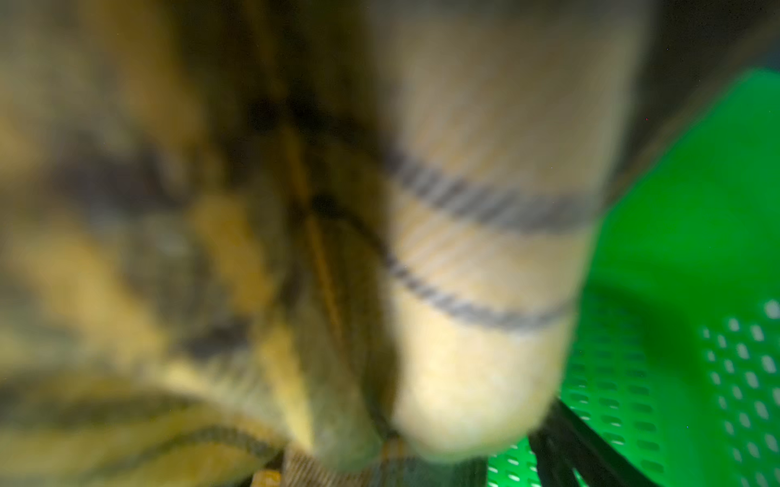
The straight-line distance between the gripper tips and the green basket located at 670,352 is 12.6 cm.
